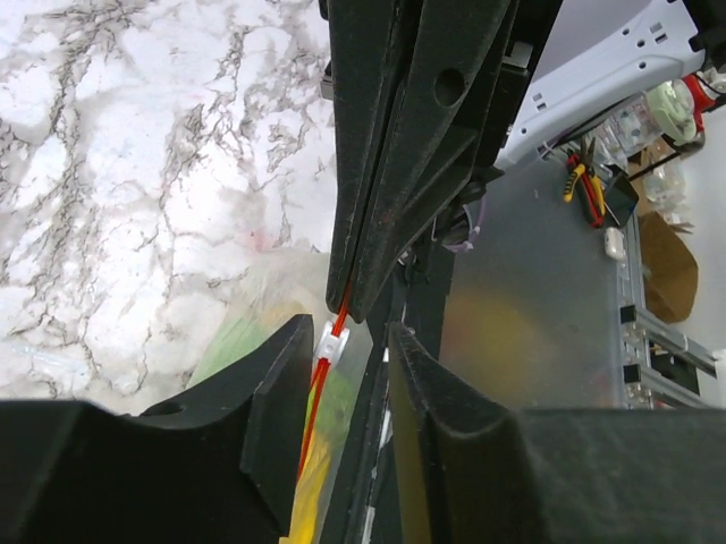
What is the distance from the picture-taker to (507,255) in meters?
0.671

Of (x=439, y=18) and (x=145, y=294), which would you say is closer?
(x=439, y=18)

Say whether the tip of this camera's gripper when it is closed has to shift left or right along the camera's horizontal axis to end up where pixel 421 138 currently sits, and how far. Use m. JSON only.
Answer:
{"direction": "right", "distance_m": 0.022}

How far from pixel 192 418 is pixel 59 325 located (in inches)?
13.80

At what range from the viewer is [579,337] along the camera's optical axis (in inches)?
27.68

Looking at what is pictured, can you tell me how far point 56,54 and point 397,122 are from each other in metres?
0.449

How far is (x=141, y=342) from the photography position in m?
0.378

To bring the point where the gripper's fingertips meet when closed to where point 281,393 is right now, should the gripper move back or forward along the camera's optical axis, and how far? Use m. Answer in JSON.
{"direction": "back", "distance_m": 0.038}

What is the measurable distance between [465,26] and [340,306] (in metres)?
0.090

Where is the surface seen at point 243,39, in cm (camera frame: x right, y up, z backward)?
(-15.0, 29.1, -53.8)

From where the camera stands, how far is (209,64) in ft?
1.644

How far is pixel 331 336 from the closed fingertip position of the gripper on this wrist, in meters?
0.006

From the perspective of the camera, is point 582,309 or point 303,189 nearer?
point 303,189

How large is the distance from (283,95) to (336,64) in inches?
18.04

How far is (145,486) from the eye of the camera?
0.178ft

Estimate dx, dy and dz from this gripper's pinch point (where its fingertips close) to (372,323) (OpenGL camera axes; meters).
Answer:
(0.014, -0.034, -0.359)

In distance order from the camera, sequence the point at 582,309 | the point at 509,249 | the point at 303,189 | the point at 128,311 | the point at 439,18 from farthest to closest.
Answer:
the point at 582,309 → the point at 509,249 → the point at 303,189 → the point at 128,311 → the point at 439,18

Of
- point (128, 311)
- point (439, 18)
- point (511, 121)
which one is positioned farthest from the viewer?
point (128, 311)

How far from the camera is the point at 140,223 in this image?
40.7 cm

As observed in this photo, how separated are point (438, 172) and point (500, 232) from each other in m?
0.558

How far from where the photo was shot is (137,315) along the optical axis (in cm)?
38.3

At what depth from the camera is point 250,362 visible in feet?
0.353

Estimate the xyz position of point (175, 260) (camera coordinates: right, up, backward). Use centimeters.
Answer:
(-17.9, 1.6, -41.4)

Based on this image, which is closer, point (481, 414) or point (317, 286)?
point (481, 414)

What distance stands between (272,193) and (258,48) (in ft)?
0.656

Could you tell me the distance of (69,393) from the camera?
0.341 m

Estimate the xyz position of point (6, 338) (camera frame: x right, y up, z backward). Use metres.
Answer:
(-0.271, -0.046, -0.331)
